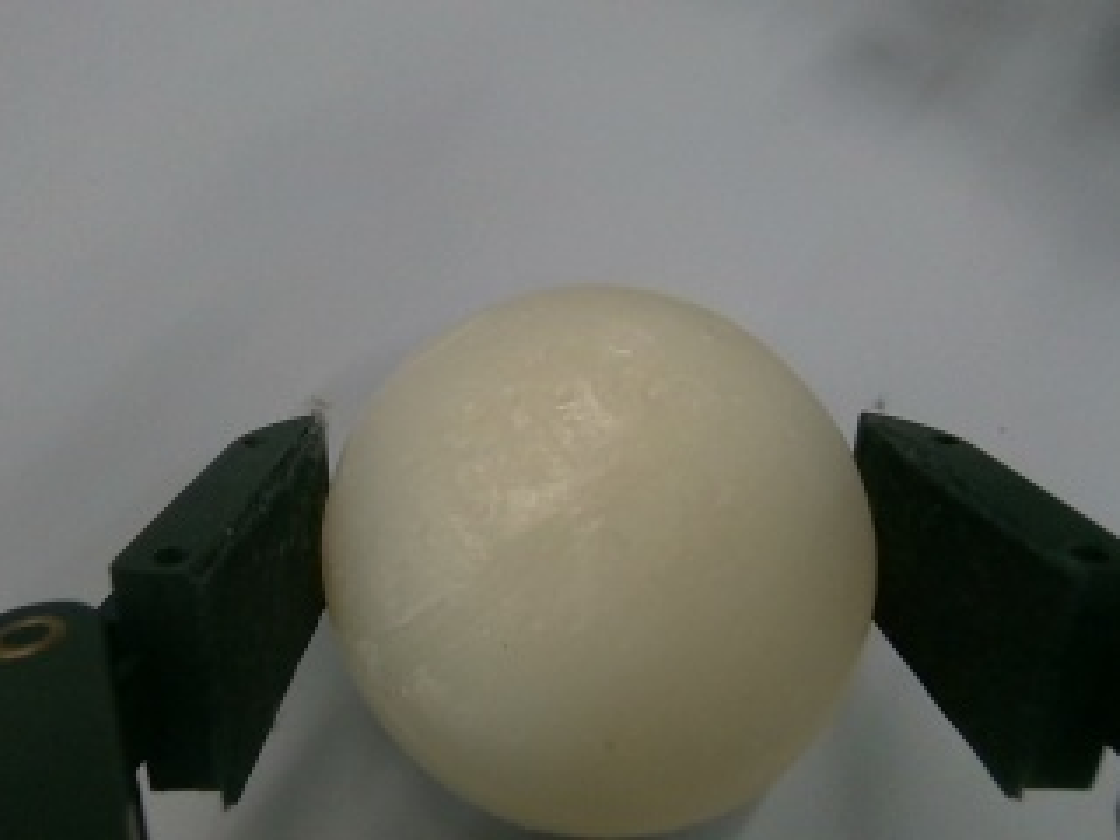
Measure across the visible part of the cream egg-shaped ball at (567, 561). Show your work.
True span ≈ 5.8 cm
Opposite edges: (327, 561), (873, 561)
Apparent span = 873 − 327 = 546 px
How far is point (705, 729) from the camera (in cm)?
7.2
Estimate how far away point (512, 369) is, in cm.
8.2
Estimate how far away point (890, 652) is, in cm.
11.1
